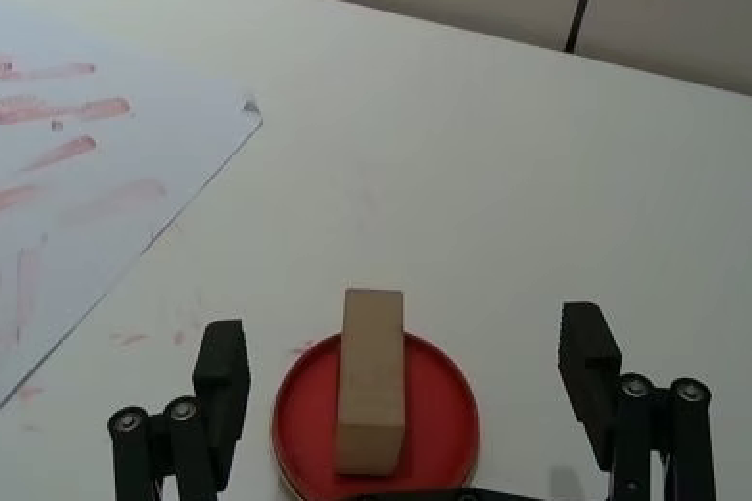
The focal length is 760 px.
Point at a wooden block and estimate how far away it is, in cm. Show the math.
Pixel: (371, 352)
Endpoints: (370, 290), (370, 473)
Span in pixels = 473 - 290 = 183 px
True span ≈ 5.3 cm
Depth = focal length * true span / span in pixels = 760 * 5.3 / 183 = 22.0 cm
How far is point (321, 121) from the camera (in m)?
0.351
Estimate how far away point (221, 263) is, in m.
0.287
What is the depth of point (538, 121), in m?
0.369
